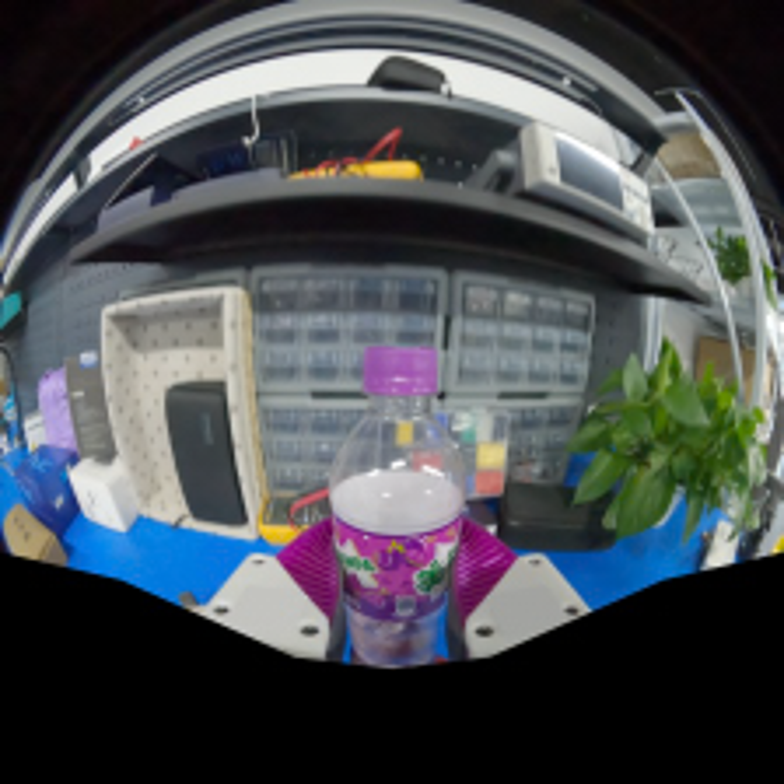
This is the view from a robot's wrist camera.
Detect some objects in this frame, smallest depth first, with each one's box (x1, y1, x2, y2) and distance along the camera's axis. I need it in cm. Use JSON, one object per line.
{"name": "yellow multimeter", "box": [290, 161, 424, 178], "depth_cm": 28.3}
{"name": "black box", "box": [164, 382, 245, 525], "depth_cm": 32.4}
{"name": "black box", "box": [497, 483, 616, 550], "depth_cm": 36.0}

